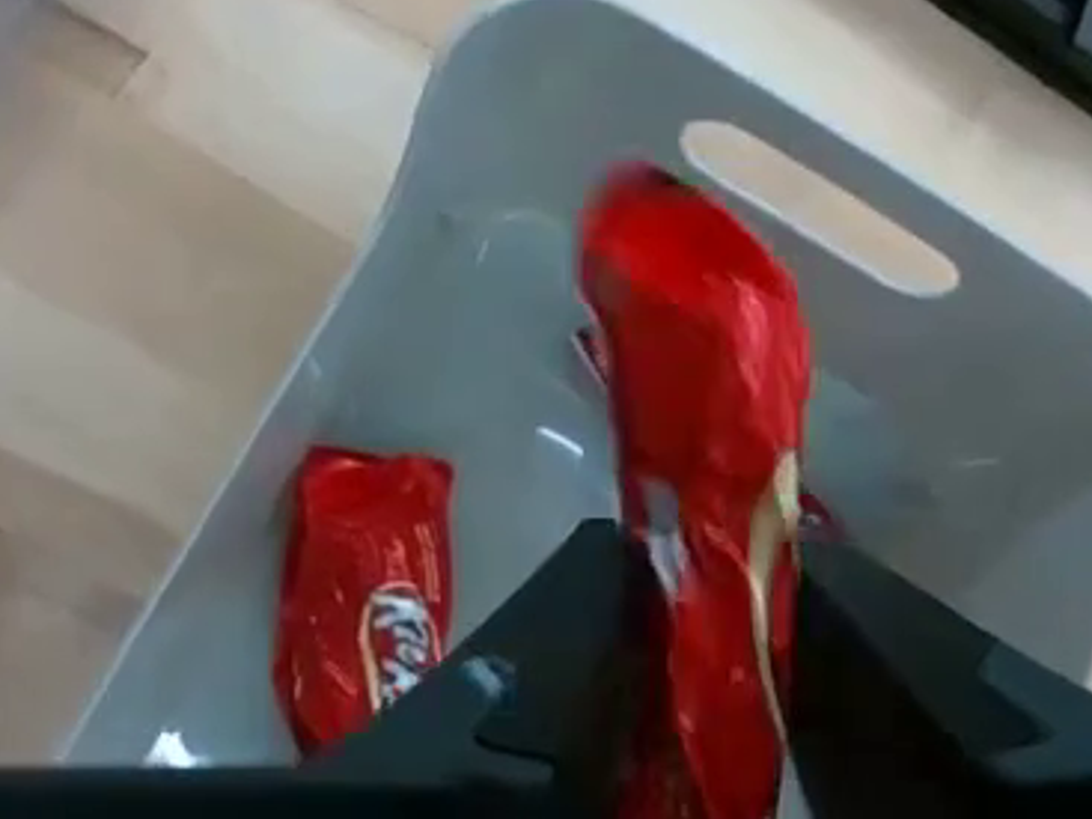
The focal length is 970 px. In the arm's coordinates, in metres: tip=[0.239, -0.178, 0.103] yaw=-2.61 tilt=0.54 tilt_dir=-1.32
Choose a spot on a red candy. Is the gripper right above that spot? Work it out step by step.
Red candy: pixel (370, 543)
Spot straight below the gripper: (724, 572)
Gap right in the picture ≈ -0.047 m
Gap up in the picture ≈ 0.005 m
Picture right, in the arm's axes = (cos(yaw), sin(yaw)) = (cos(-2.61), sin(-2.61)) = (-0.862, -0.507)
Picture up, in the arm's axes = (-sin(yaw), cos(yaw)) = (0.507, -0.862)
Move = gap right × picture right + gap up × picture up = -0.047 × (-0.862, -0.507) + 0.005 × (0.507, -0.862) = (0.043, 0.020) m
Target = tip + move = (0.239, -0.178) + (0.043, 0.020) = (0.282, -0.158) m
Distance to move = √(0.043² + 0.020²) = 0.047 m
Lined up (within 0.02 m)? 0.047 ≥ 0.02, so no
